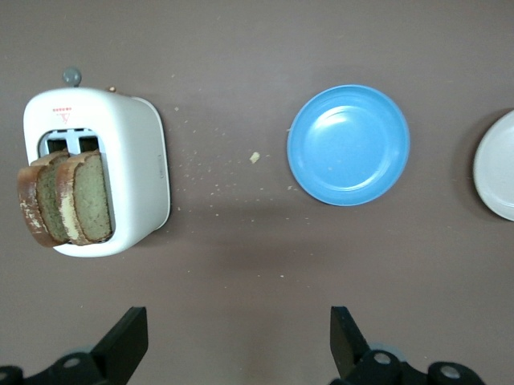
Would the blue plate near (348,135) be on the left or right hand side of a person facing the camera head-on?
left
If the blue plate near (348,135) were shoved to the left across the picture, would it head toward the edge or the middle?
the middle
